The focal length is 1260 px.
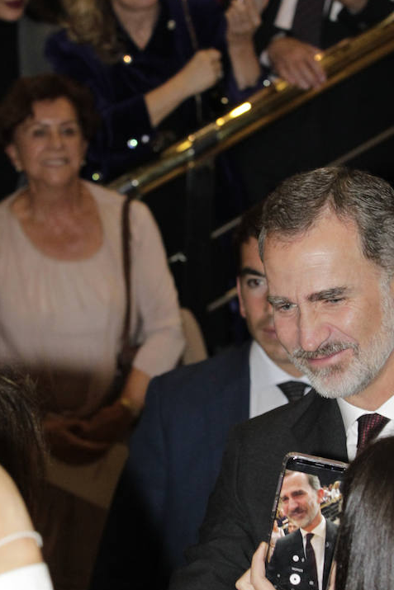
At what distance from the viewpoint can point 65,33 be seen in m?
3.82

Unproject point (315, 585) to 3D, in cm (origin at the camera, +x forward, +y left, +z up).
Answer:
(164, -15, -37)

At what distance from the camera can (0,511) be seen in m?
1.07

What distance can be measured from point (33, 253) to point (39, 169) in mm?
233

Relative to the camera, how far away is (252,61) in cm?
387

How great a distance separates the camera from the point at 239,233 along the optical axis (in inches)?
109

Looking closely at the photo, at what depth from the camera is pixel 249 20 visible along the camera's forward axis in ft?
12.5

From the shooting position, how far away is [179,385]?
2591mm

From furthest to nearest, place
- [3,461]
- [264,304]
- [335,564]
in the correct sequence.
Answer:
[264,304], [3,461], [335,564]

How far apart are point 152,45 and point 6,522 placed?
2.93m

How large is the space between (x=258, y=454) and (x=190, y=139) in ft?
5.66

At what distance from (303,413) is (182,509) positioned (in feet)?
1.88

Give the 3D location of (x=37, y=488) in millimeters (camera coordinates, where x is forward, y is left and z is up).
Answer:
(1708, 216, -261)

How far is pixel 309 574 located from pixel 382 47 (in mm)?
2202

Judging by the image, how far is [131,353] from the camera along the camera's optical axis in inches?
138

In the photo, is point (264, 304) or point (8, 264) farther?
point (8, 264)

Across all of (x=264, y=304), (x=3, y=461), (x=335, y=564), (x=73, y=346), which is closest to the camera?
(x=335, y=564)

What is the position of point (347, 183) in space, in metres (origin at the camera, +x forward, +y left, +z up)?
(1.95, -0.23, 0.17)

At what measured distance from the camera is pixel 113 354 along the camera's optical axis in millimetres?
3443

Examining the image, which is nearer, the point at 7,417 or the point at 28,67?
the point at 7,417

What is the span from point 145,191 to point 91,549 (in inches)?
41.1

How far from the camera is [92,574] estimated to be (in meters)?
2.61

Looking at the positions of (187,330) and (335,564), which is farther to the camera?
(187,330)
